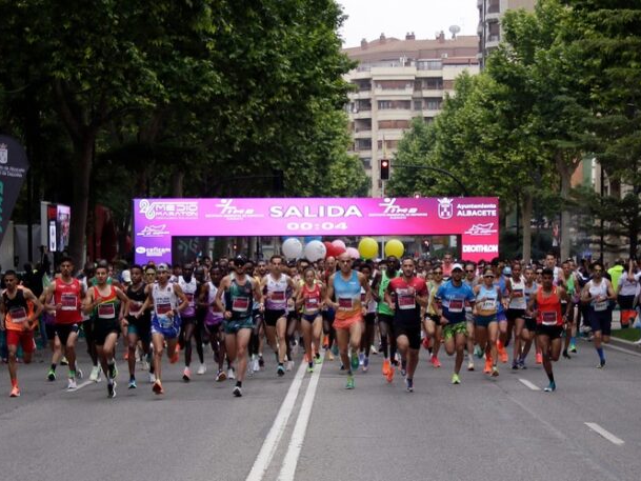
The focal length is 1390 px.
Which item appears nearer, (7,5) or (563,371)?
(563,371)

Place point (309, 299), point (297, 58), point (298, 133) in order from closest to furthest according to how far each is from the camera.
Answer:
point (309, 299)
point (297, 58)
point (298, 133)

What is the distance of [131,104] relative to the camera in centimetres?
3831

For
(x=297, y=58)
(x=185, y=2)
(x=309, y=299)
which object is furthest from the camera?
(x=297, y=58)

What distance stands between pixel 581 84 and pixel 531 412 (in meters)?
35.3

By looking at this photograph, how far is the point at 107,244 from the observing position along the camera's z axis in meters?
56.5

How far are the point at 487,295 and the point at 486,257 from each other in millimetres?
24153

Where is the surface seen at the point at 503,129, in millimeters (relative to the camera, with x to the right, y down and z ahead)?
(8652, -5222, 65296)

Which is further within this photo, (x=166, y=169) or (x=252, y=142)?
(x=252, y=142)

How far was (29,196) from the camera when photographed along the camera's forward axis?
38568 mm

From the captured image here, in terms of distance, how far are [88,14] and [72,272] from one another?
1027 centimetres

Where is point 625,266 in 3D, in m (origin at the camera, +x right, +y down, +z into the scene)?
(8.06, 0.69, 36.40)

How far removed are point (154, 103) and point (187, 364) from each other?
1612 centimetres

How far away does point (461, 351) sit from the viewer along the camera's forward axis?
67.7 ft

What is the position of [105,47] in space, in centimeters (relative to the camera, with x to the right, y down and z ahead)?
(-465, -418, 3019)

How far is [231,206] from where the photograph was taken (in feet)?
151

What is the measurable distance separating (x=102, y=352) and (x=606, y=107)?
1086 inches

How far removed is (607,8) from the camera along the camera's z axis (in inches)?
1332

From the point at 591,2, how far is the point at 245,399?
20.0 m

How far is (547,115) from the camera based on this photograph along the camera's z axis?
206 feet

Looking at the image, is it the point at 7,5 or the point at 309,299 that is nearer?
the point at 309,299

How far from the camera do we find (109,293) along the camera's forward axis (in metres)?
20.0

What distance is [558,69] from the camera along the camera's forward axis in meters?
59.1
